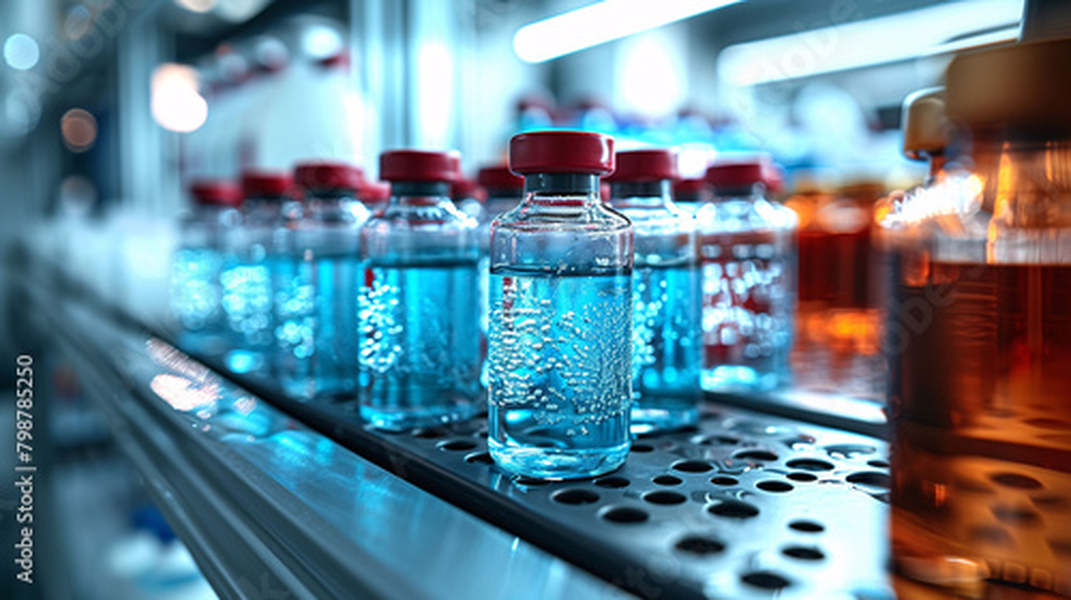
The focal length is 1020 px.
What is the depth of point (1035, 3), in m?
0.170
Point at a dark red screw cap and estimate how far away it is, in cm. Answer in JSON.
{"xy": [562, 153], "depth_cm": 18.1}
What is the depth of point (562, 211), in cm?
19.1
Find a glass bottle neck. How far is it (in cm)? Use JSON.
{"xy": [562, 189], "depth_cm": 18.7}
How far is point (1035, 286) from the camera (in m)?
0.161
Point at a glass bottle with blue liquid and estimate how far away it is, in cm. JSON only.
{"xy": [562, 316], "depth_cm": 19.0}
